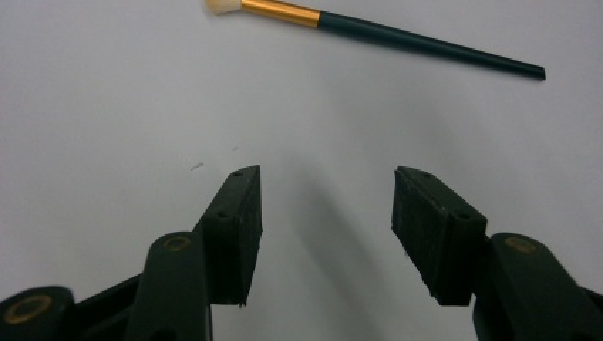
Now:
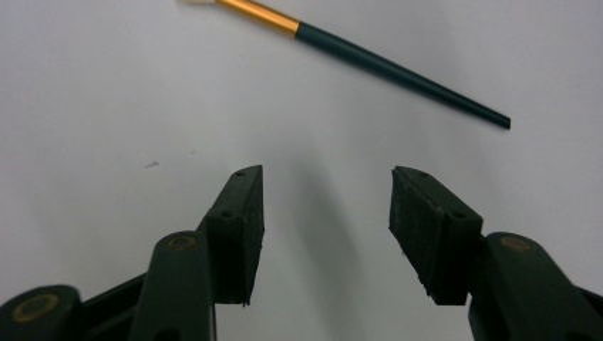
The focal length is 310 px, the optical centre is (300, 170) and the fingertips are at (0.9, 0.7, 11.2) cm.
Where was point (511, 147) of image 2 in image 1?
[548, 100]
